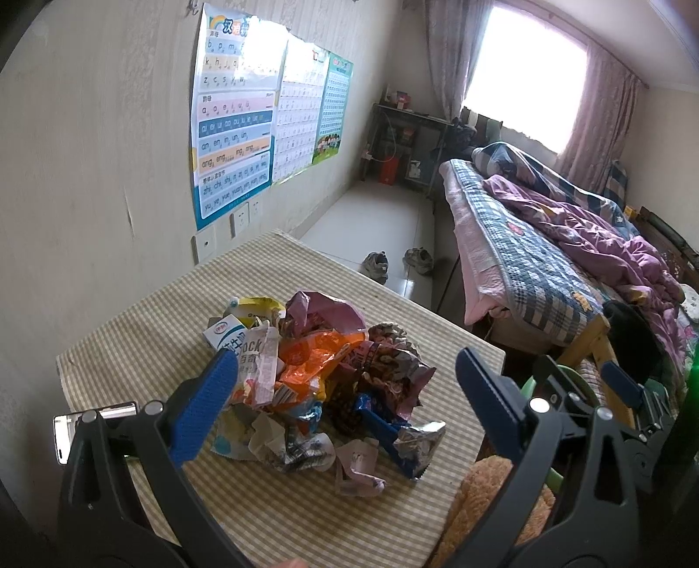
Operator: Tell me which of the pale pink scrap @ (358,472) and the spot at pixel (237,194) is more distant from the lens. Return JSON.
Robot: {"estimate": "spot at pixel (237,194)"}
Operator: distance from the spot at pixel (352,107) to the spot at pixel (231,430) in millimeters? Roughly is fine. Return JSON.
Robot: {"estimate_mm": 1782}
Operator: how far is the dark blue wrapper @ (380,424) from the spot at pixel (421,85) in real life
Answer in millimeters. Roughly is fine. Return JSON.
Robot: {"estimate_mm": 2785}
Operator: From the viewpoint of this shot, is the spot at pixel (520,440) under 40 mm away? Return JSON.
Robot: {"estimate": false}
